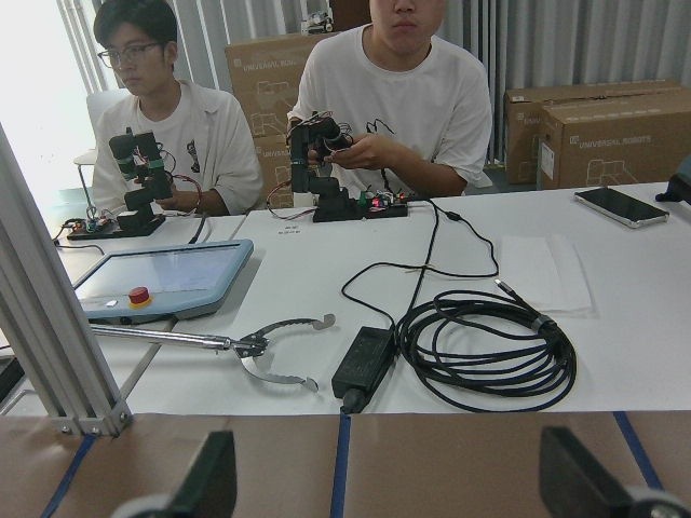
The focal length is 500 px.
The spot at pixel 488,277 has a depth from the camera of 30.8 in.
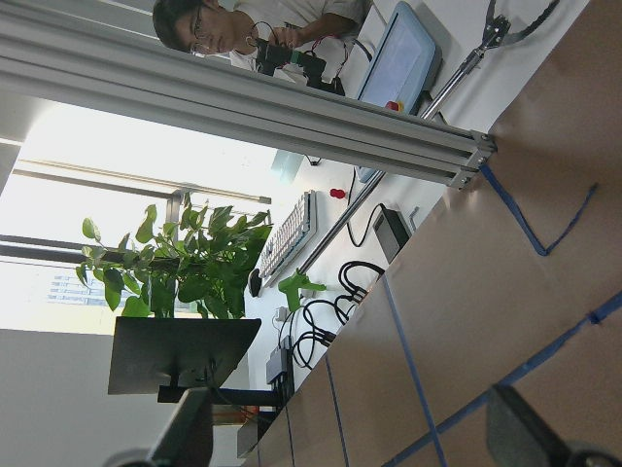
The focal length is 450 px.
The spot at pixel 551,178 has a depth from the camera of 17.0 in.
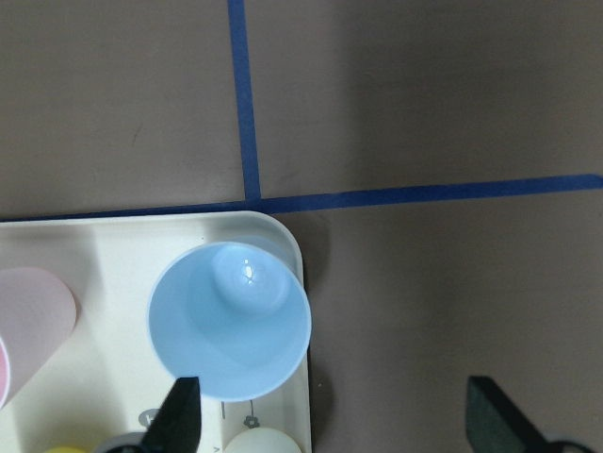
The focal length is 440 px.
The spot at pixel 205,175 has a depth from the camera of 10.9 in.
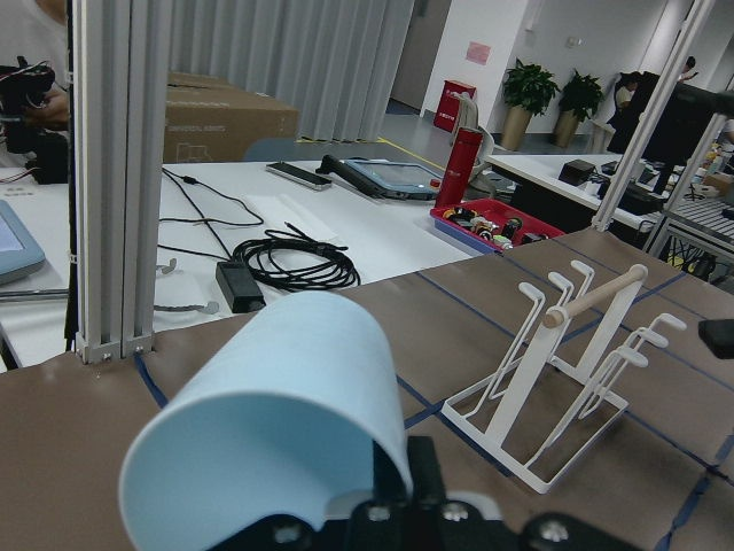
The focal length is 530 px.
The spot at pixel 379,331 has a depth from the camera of 8.0 in.
